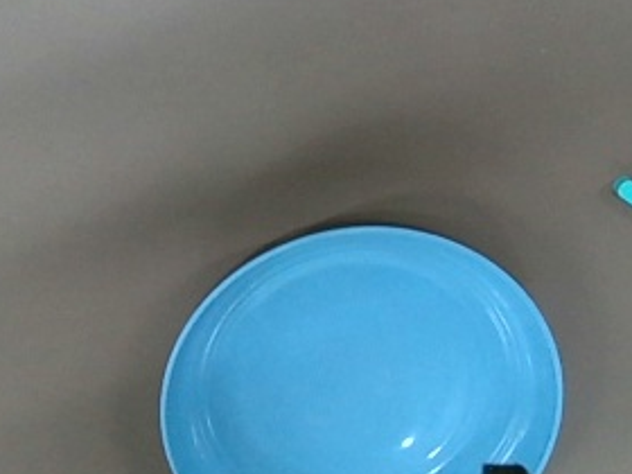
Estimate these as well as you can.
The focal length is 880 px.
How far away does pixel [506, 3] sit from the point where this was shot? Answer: 39.2 centimetres
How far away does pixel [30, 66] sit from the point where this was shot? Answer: 38.4 centimetres
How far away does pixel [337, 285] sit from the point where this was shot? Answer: 43.3 centimetres
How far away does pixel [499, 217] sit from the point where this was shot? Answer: 43.1 centimetres
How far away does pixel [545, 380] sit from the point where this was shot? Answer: 43.9 centimetres
